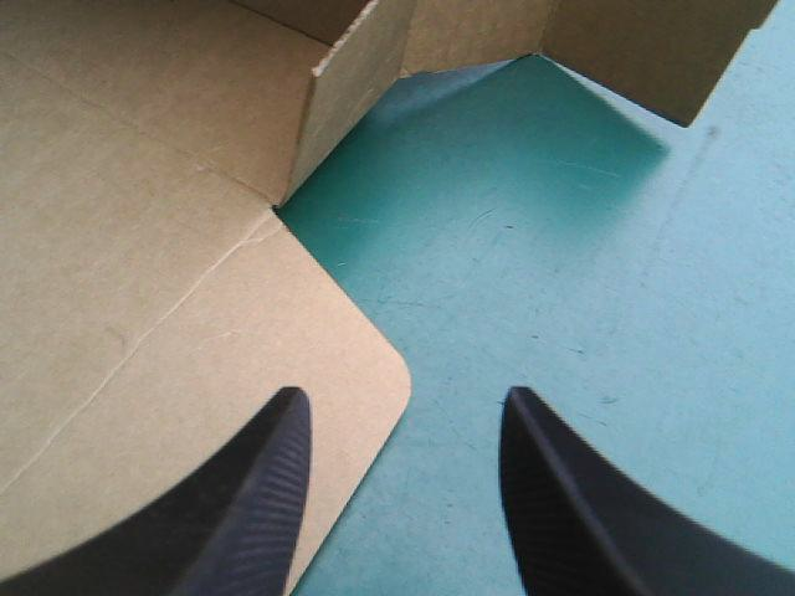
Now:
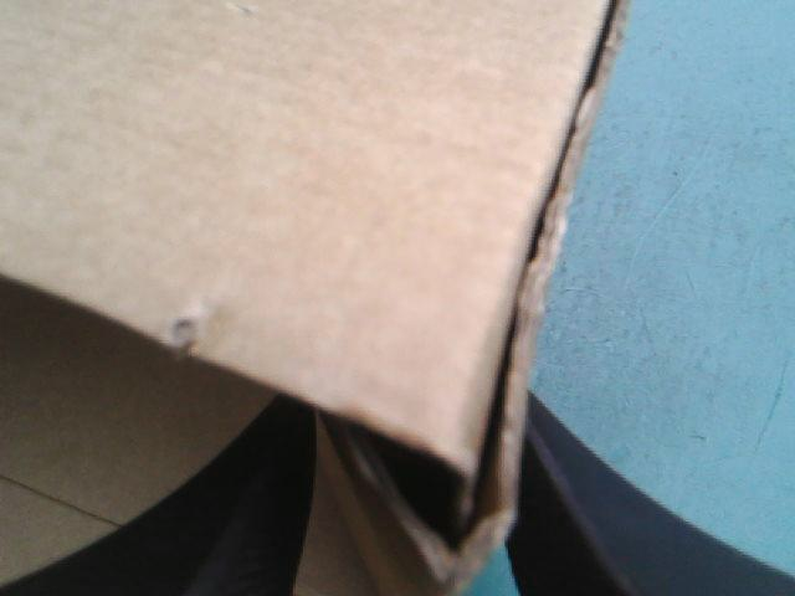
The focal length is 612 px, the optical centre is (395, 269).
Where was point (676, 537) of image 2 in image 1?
on the gripper
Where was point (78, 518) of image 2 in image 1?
[48, 79]
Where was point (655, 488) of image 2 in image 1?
[489, 163]
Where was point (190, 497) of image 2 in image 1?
on the gripper
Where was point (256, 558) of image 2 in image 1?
on the gripper
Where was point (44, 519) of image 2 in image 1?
[20, 74]
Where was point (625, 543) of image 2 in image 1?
on the gripper
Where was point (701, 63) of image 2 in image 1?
out of view
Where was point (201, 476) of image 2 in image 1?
on the gripper
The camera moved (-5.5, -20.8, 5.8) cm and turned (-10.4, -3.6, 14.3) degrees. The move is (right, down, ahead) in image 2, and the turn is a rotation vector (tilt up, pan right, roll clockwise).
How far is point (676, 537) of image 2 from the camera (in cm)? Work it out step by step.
In image 1: it moves with the camera, so can't triangulate
Estimated depth ≈ 7.1 cm
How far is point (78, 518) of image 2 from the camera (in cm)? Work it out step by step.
In image 1: (48, 79)
Lens distortion: small
Corrected for the turn = (48, 79) rotated by (10.4, 3.6, -14.3) degrees = (27, 52)
Shift in y = 52 - 518 = -466 px
Pixels from centre = 52 - 269 = -217 px
Depth = (focal length * move down - pixels from centre * move ahead) / shift = (612 * (-20.8) - (-217) * 5.8) / (-466) = (-12729.6 - (-1258.6)) / (-466) = -11471 / (-466) = 24.6 cm
